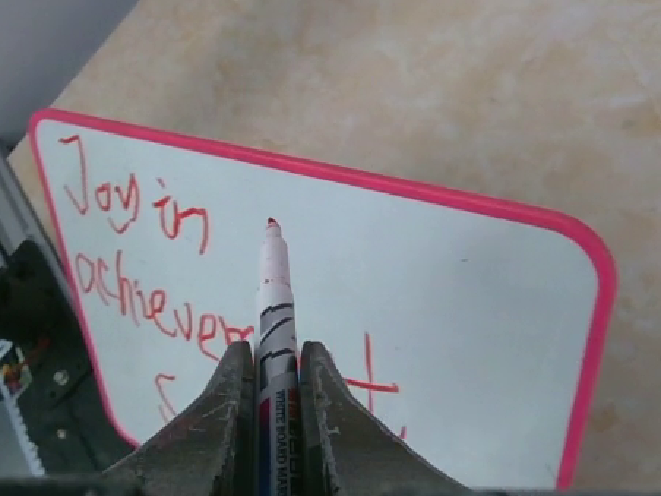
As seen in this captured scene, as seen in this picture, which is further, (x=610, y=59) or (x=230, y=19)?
(x=230, y=19)

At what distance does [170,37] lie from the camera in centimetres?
70.9

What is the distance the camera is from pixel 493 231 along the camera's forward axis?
24.0 cm

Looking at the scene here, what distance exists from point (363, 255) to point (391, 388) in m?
0.072

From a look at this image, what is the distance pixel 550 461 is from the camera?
271mm

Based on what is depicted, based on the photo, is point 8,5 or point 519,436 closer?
point 519,436

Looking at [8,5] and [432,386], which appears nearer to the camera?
[432,386]

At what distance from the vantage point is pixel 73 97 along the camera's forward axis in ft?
2.482

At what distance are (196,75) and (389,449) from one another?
638mm

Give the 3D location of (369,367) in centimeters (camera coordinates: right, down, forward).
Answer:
(1.9, 5.9, 31.0)

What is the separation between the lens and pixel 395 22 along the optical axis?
1.874 feet

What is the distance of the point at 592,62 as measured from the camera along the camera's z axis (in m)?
0.478

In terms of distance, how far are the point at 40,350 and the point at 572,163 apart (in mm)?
526

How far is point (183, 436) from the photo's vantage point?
0.088 meters

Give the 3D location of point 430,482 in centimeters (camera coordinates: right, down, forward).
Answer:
(1.1, 2.7, 7.2)

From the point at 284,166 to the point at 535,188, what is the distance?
0.246m

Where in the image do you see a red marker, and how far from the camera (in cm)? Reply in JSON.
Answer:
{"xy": [274, 293], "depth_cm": 15.6}

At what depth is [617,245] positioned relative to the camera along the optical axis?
1.400 ft
